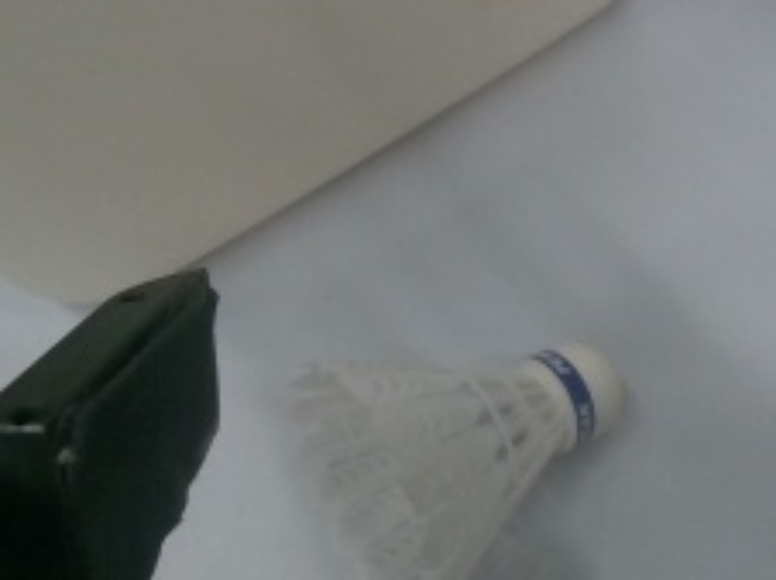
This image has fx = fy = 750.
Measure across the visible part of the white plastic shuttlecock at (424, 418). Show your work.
Physical size ~ 4.7 cm
Endpoints: (365, 364), (516, 503)
Size in the image = sqrt((516 - 365)**2 + (503 - 364)**2) = 205 px
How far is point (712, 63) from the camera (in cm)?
26.6
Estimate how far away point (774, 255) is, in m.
0.231
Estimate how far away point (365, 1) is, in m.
0.174
